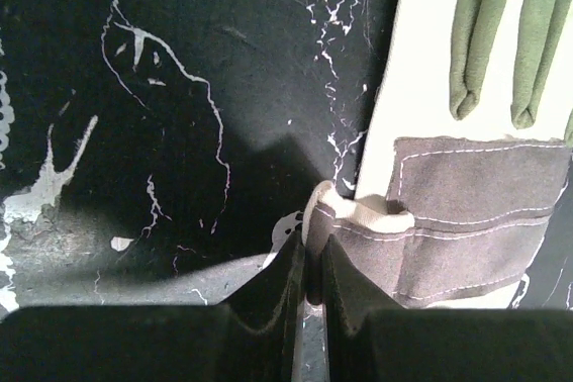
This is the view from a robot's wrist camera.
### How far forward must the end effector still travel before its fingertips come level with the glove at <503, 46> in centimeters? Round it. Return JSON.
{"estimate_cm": 5}

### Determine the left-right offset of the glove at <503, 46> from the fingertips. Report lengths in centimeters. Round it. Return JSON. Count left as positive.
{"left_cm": -7}

